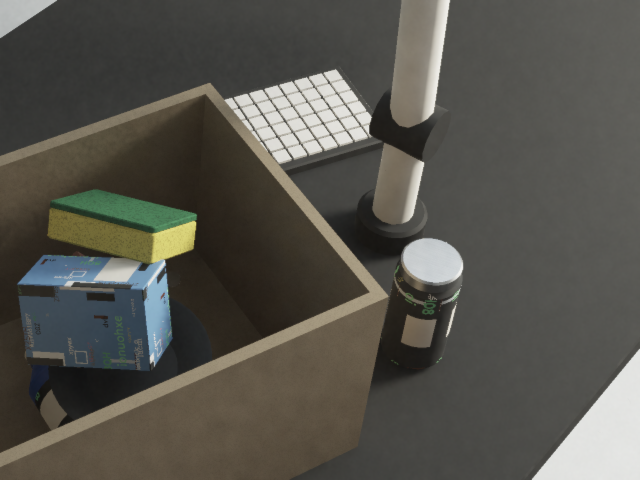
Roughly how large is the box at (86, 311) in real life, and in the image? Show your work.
True size ≈ 12.8 cm
Edges: (20, 308), (169, 316)
Size in the image = √((169 − 20)² + (316 − 308)²) = 149 px
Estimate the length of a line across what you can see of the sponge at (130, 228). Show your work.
True size ≈ 12.8 cm
Edges: (51, 209), (193, 244)
Size in the image = √((193 − 51)² + (244 − 209)²) = 146 px
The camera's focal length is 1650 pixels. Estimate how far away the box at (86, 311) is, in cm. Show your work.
Depth = focal length × true size / size in the image = 1650 × 12.8 / 149 = 141.7 cm
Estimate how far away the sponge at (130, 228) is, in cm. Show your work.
Depth = focal length × true size / size in the image = 1650 × 12.8 / 146 = 144.7 cm
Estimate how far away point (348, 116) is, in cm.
184.7
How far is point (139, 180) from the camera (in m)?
1.58
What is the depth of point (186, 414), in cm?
134.4
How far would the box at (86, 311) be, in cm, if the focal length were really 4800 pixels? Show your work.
Depth = focal length × true size / size in the image = 4800 × 12.8 / 149 = 412.3 cm
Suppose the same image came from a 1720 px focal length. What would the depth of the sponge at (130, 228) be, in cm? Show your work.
Depth = focal length × true size / size in the image = 1720 × 12.8 / 146 = 150.8 cm
